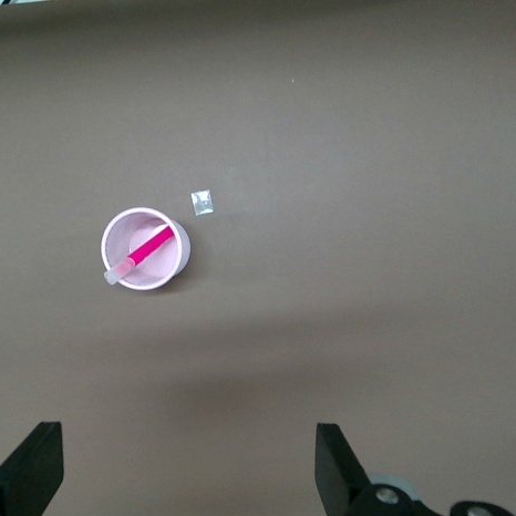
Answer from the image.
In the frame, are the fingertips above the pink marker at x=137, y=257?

No.

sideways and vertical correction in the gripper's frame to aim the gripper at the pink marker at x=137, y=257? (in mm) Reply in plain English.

The alignment correction needed for the pink marker at x=137, y=257 in the gripper's frame is 83 mm to the left and 48 mm up.

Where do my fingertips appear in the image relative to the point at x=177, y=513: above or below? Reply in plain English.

The fingertips appear above the point at x=177, y=513 in the image.

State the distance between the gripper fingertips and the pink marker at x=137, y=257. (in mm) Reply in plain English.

From the fingertips, the distance to the pink marker at x=137, y=257 comes to 350 mm.

